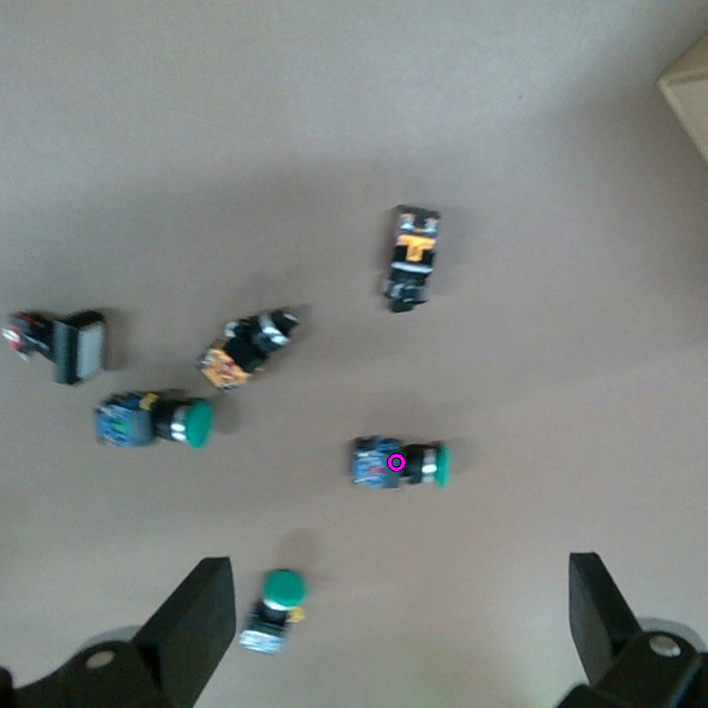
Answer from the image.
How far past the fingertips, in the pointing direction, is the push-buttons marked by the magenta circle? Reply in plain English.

It's 30.4 cm.

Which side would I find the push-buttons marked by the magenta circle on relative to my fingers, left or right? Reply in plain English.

I'd say left.

